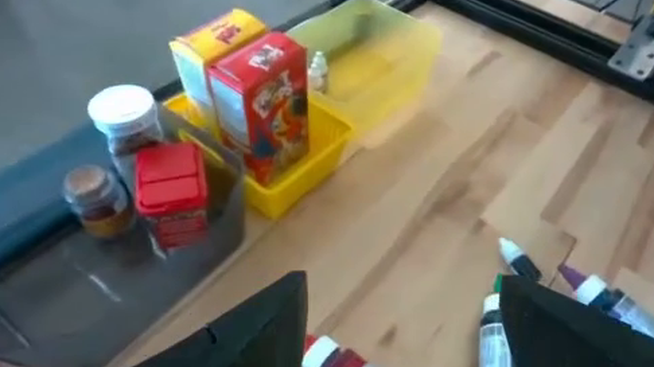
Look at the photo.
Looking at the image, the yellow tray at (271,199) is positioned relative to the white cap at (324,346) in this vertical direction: up.
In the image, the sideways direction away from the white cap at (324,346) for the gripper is right.
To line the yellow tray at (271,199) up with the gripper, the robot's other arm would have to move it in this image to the right.
